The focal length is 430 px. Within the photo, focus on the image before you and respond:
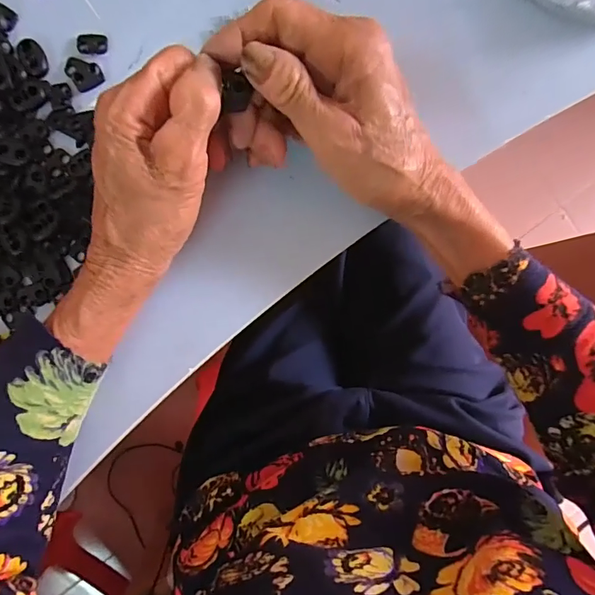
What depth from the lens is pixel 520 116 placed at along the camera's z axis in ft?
0.96

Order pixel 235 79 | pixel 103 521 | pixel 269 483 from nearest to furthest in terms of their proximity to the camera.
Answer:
pixel 235 79 < pixel 269 483 < pixel 103 521

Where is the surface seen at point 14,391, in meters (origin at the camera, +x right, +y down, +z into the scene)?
(-0.144, 0.048, 0.209)

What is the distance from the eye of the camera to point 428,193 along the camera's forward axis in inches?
9.25

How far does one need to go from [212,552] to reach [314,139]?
0.30 meters

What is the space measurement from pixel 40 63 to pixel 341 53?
185 mm

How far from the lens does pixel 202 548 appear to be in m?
0.32

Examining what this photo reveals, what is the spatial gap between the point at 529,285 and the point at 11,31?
13.19 inches

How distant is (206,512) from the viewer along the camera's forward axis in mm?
351

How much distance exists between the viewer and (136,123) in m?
0.21

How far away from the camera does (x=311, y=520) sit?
0.945 feet

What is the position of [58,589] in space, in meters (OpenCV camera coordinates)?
(-0.527, 0.643, 0.862)

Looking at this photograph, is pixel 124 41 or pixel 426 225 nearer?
pixel 426 225

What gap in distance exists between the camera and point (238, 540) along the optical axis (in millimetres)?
318

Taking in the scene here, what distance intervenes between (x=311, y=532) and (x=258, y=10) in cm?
30.4

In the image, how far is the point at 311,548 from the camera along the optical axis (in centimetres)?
25.6

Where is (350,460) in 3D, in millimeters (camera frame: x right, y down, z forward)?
(41, 130, 333)

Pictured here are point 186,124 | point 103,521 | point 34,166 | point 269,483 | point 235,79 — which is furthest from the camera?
point 103,521

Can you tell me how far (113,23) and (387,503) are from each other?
35.4 cm

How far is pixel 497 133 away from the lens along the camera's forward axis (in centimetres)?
29.3

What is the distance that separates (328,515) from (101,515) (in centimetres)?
88.1

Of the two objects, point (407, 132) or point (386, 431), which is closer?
point (407, 132)

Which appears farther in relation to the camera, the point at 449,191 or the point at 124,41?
the point at 124,41
